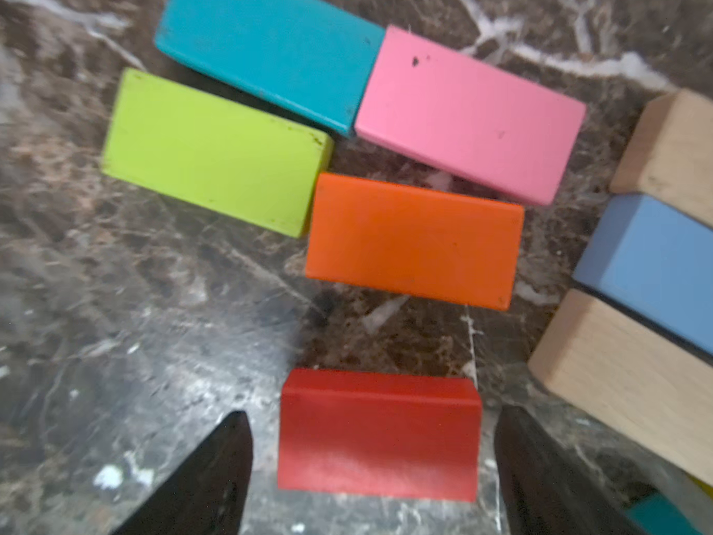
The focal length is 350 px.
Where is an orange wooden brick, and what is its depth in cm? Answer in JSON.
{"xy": [413, 243], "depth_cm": 10.0}
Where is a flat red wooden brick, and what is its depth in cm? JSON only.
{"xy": [378, 437], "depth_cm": 10.3}
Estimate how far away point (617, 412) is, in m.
0.103
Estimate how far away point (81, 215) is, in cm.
11.7
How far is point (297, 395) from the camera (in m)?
0.103
